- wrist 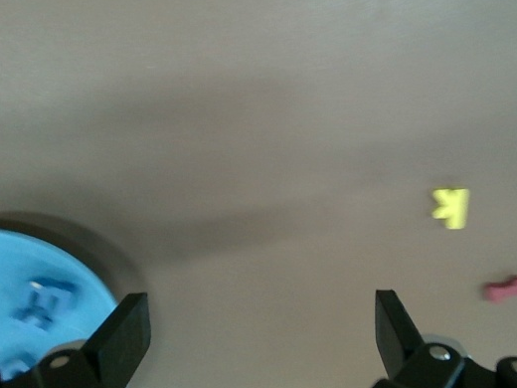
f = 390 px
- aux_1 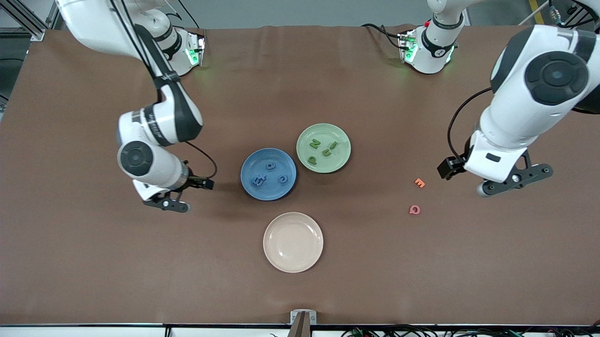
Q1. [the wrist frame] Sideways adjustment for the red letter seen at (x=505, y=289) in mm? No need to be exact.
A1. 194 millimetres right

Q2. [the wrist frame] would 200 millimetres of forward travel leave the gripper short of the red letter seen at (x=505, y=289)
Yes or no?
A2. No

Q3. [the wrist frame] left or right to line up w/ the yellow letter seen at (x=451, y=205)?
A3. Right

